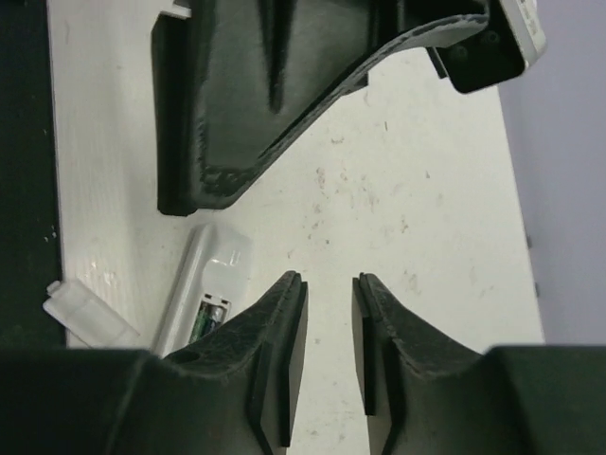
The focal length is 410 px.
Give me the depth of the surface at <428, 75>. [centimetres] roughly 59.1 centimetres
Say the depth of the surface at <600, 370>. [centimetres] roughly 3.1 centimetres
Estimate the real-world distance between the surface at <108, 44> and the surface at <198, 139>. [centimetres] roughly 24.7 centimetres
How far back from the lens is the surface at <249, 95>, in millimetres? roughly 119 millimetres
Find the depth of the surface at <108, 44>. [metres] roughly 0.306 metres
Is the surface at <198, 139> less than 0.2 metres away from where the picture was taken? yes
